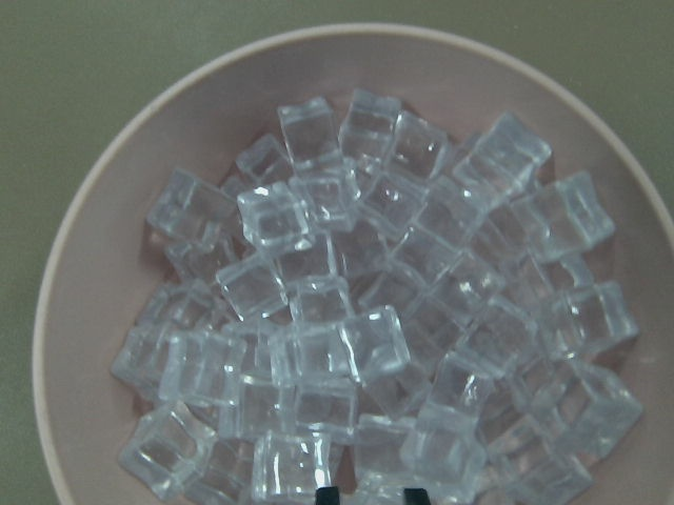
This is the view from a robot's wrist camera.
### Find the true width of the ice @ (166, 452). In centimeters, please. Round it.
Around 3 centimeters

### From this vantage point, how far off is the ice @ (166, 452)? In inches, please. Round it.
Around 7 inches

